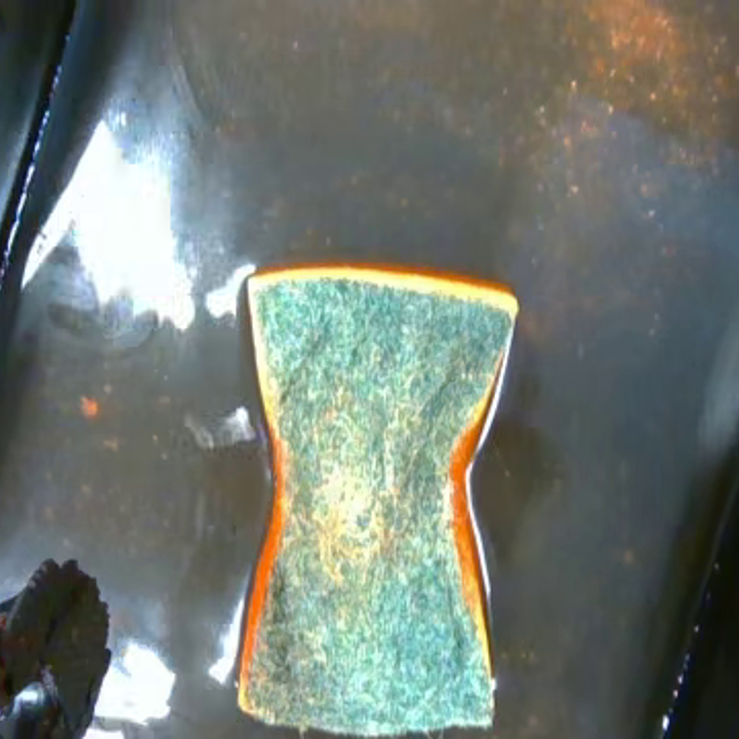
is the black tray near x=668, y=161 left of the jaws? No
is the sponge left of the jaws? Yes
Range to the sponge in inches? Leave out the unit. 5.2
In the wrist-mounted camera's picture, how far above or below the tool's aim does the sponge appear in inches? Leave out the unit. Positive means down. -0.8
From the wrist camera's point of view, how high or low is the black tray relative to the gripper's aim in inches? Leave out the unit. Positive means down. -1.9
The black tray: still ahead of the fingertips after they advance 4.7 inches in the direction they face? No
